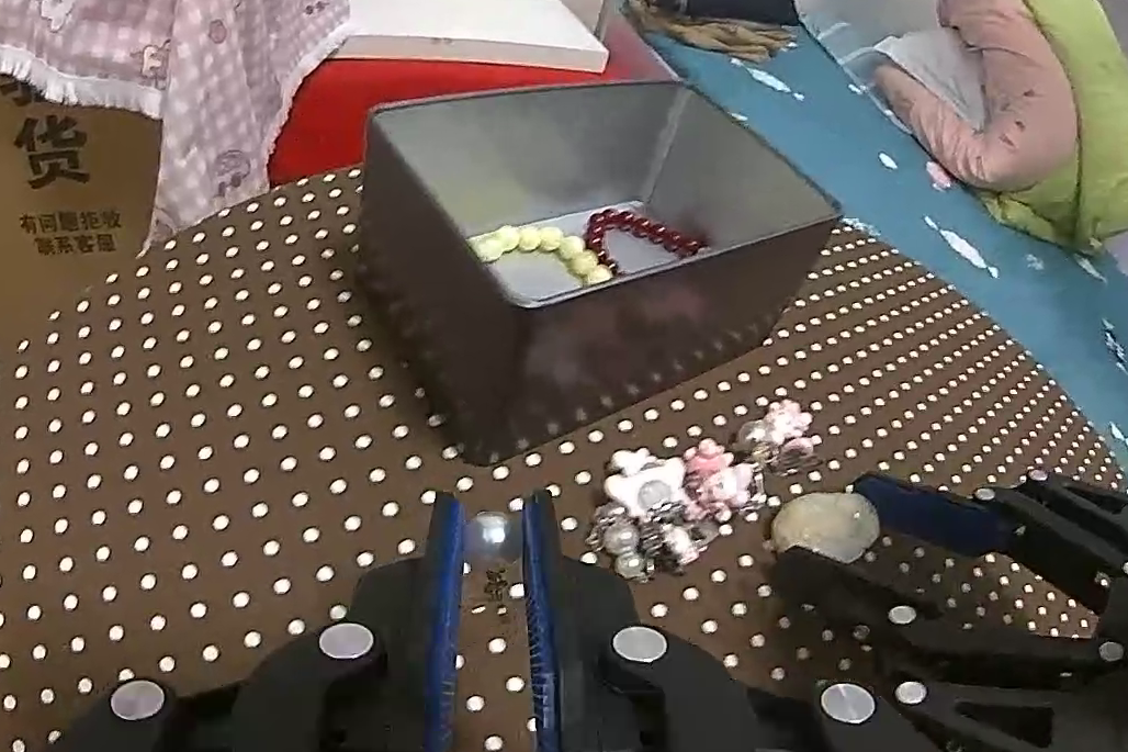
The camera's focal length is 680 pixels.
Q1. Which way does the dark tin box located at (522, 357) need to move relative to the camera to reach the cardboard box located at (41, 193), farther or closer?
A1. farther

Q2. To bring the dark tin box located at (522, 357) to the cardboard box located at (41, 193), should the robot move it toward the left or the right side of the image?
A2. left

Q3. With the cardboard box located at (41, 193) as the fixed target, is the dark tin box located at (522, 357) moved down or up in the image?
A3. up

Q4. if the fingers only open to 200 mm, is the dark tin box located at (522, 357) too wide for them?
A4. Nope.

